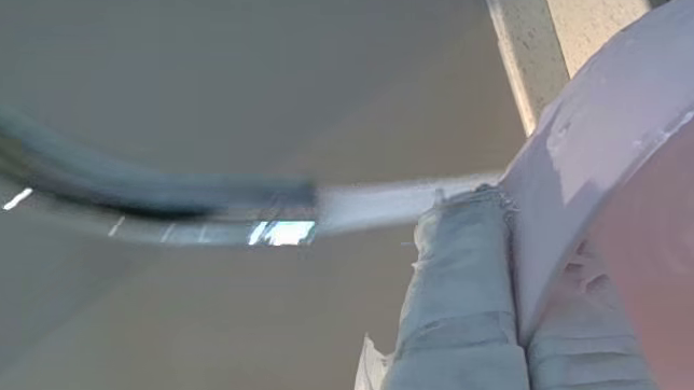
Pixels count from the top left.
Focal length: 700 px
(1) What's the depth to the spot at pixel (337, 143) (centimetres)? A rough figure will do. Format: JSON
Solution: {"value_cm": 61}
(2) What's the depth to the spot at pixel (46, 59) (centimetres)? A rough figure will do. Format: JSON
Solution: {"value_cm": 59}
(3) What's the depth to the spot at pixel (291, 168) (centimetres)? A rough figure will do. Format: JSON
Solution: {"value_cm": 61}
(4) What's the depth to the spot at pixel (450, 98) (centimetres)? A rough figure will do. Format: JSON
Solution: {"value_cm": 62}
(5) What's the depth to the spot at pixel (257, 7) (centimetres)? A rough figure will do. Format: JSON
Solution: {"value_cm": 60}
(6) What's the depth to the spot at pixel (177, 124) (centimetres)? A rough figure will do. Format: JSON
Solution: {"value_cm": 60}
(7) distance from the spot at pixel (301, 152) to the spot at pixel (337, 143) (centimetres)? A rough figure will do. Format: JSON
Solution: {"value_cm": 3}
